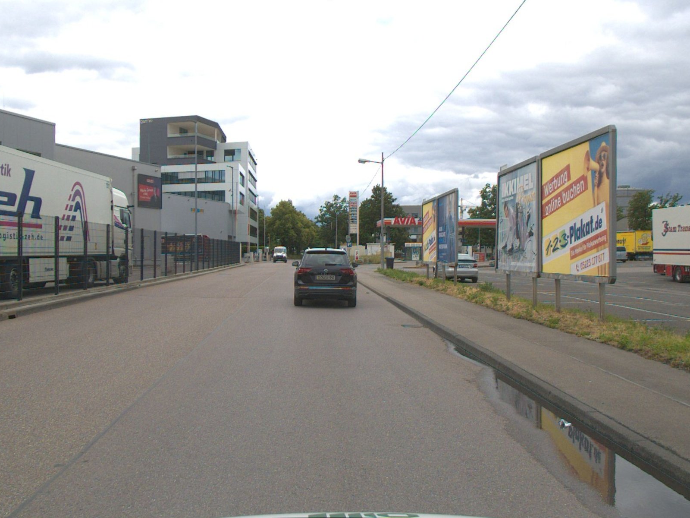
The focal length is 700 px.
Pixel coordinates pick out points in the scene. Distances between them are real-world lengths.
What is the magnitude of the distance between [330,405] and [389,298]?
16291mm

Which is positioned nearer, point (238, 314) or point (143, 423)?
point (143, 423)

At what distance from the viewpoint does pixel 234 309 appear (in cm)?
1837

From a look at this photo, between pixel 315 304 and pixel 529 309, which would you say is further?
pixel 315 304

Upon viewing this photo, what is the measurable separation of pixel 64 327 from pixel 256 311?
17.0 feet

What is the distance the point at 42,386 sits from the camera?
7.81 meters

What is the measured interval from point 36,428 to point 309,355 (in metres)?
4.89

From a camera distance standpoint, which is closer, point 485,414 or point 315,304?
point 485,414

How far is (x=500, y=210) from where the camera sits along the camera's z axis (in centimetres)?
2033

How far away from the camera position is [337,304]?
20.5m

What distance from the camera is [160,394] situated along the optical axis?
7361 mm

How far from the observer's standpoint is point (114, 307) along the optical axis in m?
18.6

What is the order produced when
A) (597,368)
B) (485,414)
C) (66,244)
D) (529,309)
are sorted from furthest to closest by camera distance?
1. (66,244)
2. (529,309)
3. (597,368)
4. (485,414)

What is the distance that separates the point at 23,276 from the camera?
16840 millimetres

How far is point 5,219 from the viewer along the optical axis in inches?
620

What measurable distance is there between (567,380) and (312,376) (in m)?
3.02

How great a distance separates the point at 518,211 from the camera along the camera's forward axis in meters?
18.7

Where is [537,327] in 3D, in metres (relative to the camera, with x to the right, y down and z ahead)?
(3.66, 1.25, 13.32)

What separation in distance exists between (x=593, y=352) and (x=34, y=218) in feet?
54.3

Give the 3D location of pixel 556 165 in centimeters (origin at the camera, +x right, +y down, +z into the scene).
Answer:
(471, -199, 1565)

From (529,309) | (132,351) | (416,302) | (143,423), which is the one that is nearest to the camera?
(143,423)

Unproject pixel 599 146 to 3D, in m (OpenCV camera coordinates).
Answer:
(4.89, -2.06, 13.51)

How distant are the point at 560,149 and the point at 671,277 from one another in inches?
1232
